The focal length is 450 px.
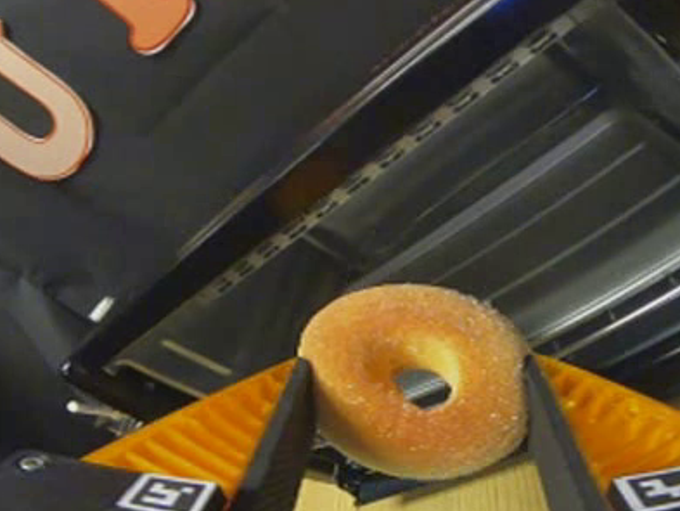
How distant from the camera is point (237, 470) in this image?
0.321 feet

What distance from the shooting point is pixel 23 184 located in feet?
2.27

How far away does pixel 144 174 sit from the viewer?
710 mm

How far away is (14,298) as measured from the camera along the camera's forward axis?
72.5cm

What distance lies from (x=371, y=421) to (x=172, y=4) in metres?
0.68

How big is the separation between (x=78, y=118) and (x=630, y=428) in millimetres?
819

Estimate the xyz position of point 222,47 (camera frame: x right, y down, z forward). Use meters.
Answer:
(-0.187, -0.311, 0.620)

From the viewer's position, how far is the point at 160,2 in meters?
0.58

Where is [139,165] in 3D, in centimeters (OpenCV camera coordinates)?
(-34.6, -14.3, 70.3)

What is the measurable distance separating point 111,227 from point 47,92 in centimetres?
27.6

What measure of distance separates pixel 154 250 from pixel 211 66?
0.34 metres

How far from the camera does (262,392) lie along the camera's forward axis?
5.34 inches

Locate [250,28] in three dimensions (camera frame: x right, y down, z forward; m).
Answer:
(-0.143, -0.335, 0.607)

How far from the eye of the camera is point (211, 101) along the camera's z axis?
661 millimetres

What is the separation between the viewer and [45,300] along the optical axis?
29.70 inches

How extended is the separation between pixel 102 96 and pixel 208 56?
0.663ft

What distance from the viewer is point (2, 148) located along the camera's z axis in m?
0.66

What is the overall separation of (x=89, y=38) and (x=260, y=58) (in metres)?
0.31
